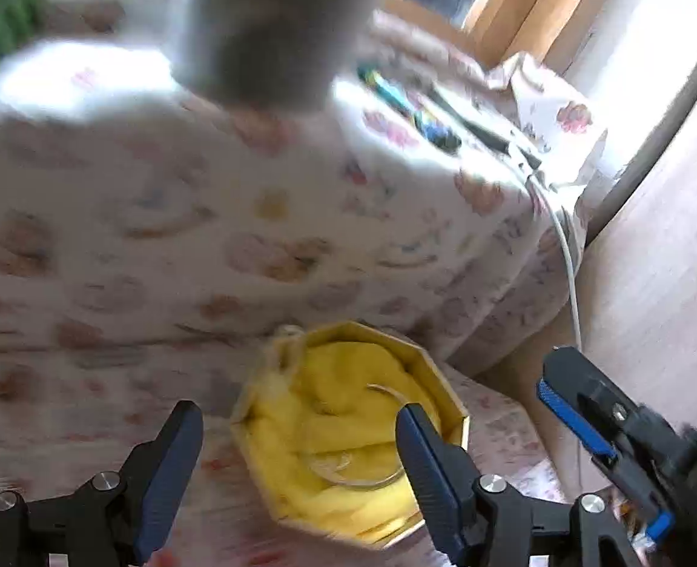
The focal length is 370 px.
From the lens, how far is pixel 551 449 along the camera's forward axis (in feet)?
1.000

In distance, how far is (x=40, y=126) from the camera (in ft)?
0.264

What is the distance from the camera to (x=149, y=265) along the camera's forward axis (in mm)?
148

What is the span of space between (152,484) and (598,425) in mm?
152

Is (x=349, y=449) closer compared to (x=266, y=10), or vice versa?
(x=266, y=10)

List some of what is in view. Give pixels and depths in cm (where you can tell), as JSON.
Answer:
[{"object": "thin silver open bangle", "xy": [362, 477]}, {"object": "octagonal gold-rimmed box", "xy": [444, 386], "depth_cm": 20.6}]

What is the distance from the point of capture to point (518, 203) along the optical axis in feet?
0.705

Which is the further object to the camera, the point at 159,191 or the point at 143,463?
the point at 159,191

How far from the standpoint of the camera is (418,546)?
17.9cm

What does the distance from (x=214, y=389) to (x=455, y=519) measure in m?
0.165

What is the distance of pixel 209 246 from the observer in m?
0.155

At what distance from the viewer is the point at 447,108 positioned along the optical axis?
8.63 inches

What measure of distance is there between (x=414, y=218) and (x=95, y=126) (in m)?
0.145

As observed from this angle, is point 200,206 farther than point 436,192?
No

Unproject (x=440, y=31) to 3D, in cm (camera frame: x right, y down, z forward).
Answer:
(8.7, -21.8, 26.2)

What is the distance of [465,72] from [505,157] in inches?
3.64

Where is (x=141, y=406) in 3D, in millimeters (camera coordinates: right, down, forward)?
(-110, 66, 169)

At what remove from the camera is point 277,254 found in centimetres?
17.8
